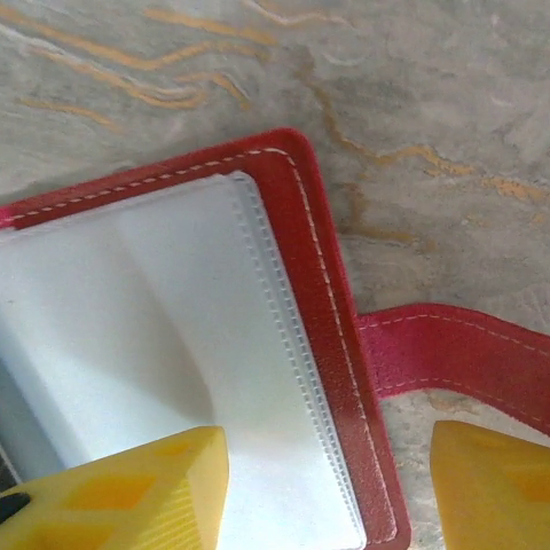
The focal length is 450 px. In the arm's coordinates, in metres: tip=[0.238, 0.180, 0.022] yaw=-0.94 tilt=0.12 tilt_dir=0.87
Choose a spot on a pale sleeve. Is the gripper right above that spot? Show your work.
Pale sleeve: at (128, 298)
Where the gripper would land: (330, 413)
Offset right in the image ≈ -0.041 m
Offset up in the image ≈ 0.030 m
Image right, in the arm's axes = (cos(yaw), sin(yaw)) = (cos(-0.94), sin(-0.94)) = (0.590, -0.808)
Image up, in the arm's axes = (-sin(yaw), cos(yaw)) = (0.808, 0.590)
Move = offset right · image right + offset up · image up = -0.041 · (0.590, -0.808) + 0.030 · (0.808, 0.590) = (0.000, 0.051) m
New position = tip + move = (0.238, 0.180) + (0.000, 0.051) = (0.238, 0.231) m
Length of the move = √(0.000² + 0.051²) = 0.051 m
Lined up (within 0.02 m)? 0.051 ≥ 0.02, so no
